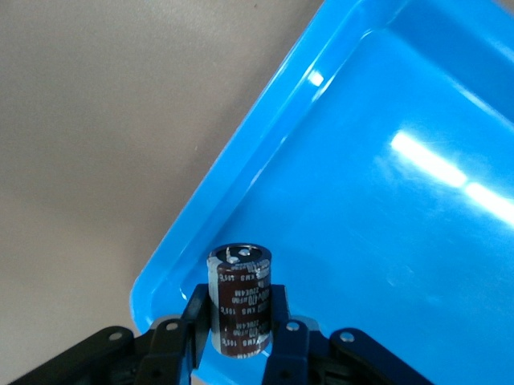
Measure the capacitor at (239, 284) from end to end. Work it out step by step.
Real size ≈ 5.3 cm
Opposite edges: (239, 243), (240, 358)
Apparent size = √((240 − 239)² + (358 − 243)²) = 115 px
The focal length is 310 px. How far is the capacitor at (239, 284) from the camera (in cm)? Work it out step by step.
Distance from the camera = focal length × real size ÷ apparent size = 310 × 5.3 ÷ 115 = 14.3 cm
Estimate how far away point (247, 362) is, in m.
0.22
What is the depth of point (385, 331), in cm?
21.0
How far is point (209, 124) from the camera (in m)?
0.19
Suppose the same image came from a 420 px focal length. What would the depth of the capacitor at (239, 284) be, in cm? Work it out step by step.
Distance from the camera = focal length × real size ÷ apparent size = 420 × 5.3 ÷ 115 = 19.4 cm
